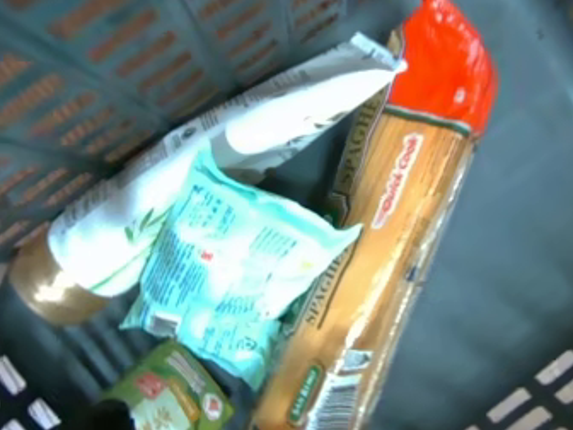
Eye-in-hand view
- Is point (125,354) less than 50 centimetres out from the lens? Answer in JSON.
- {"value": true}
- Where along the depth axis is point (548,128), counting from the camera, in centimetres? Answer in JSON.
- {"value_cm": 31.8}
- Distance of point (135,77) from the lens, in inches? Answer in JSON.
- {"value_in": 8.6}
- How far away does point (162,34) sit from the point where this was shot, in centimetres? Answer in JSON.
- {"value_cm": 19.9}
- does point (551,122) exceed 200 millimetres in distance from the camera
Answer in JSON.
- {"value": true}
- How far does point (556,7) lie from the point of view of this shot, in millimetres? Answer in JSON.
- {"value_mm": 298}
